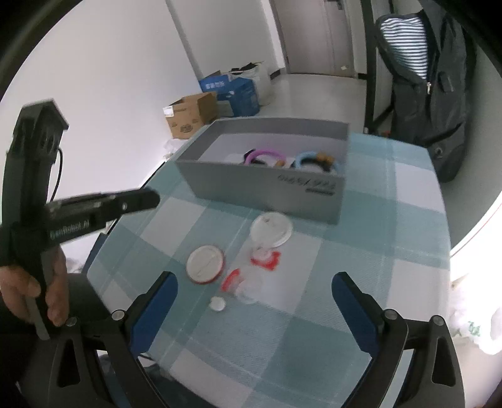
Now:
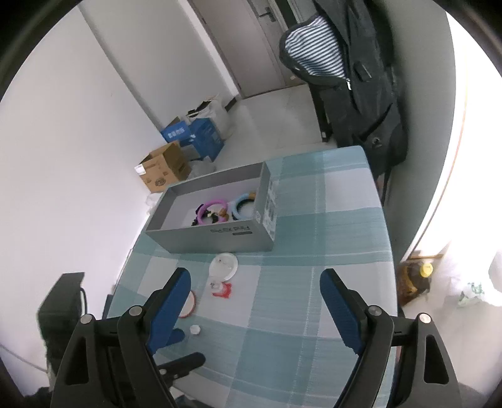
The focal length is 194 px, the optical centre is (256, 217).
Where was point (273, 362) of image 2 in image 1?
[318, 363]
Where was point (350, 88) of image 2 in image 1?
[428, 93]
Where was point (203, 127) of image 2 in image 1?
[244, 87]
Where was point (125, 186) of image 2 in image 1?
[148, 124]
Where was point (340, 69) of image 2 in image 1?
[424, 71]
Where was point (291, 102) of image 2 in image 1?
[336, 90]
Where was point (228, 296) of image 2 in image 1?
[273, 268]
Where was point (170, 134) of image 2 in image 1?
[208, 85]
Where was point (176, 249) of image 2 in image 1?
[207, 193]
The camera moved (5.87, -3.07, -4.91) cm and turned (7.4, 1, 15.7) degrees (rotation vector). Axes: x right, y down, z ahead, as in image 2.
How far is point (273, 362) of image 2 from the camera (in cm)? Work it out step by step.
Same point in image 1: (318, 363)
Lens distortion: too large to triangulate
Estimated depth: about 14.5 cm
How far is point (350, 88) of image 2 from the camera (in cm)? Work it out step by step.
Same point in image 1: (428, 93)
Lens distortion: too large to triangulate
Estimated depth: about 26.3 cm
